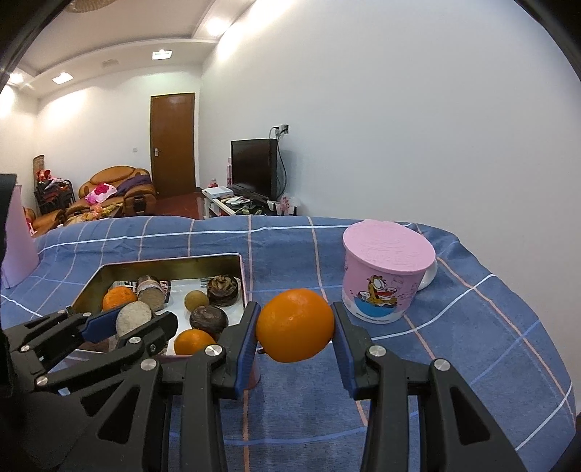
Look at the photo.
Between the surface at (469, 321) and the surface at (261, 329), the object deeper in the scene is the surface at (469, 321).
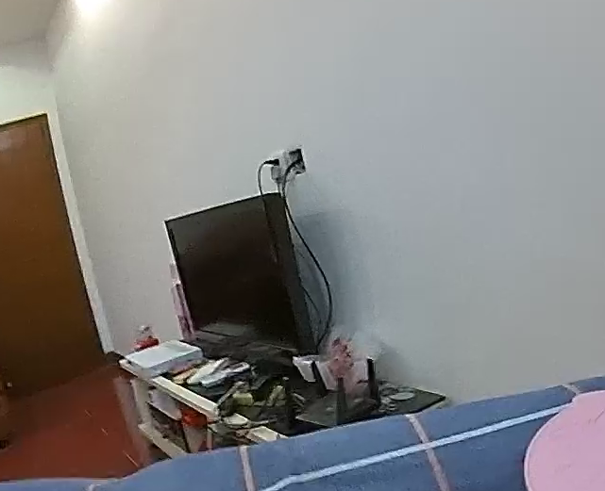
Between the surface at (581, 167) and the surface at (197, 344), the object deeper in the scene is the surface at (197, 344).
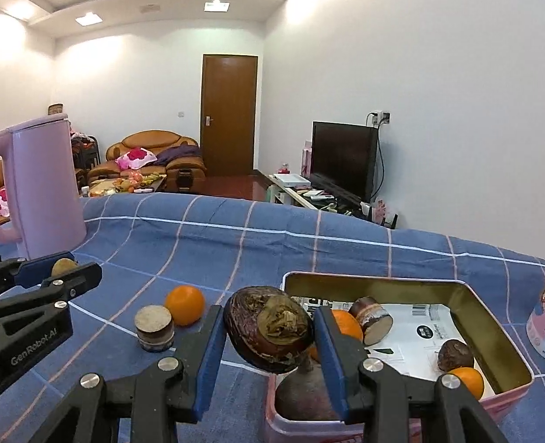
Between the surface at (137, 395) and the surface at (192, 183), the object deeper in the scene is the surface at (192, 183).
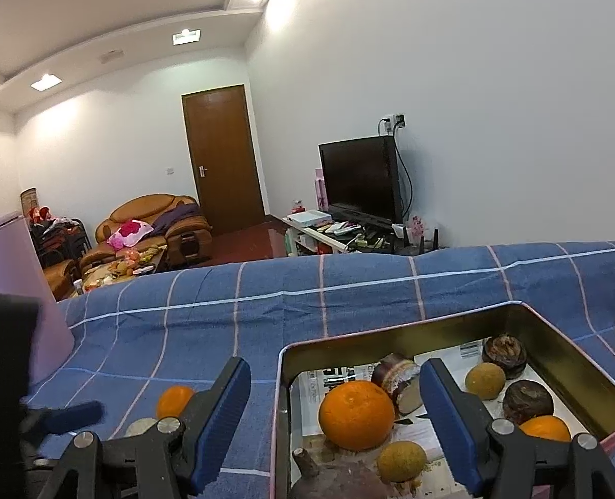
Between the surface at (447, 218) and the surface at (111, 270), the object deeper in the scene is the surface at (111, 270).
